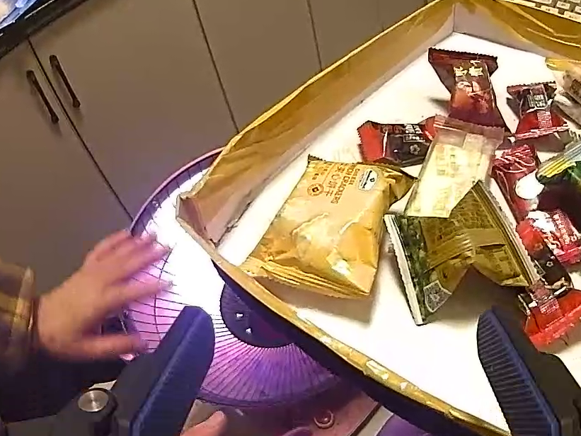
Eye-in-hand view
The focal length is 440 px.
**Would the left arm have the shorter reach to the dark red packet at (399, 144), if arms stood at the photo's left and right edges? Format: JSON**
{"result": "no"}

**If the hand sits mid-frame, which side of it, left or right, has more room to spare because of the green packet at (579, 182)? Format: JSON**
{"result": "left"}

**To get the dark red packet at (399, 144) sliding away from the green packet at (579, 182), which side of it do I hit, right or left, camera view? Format: JSON**
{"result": "right"}

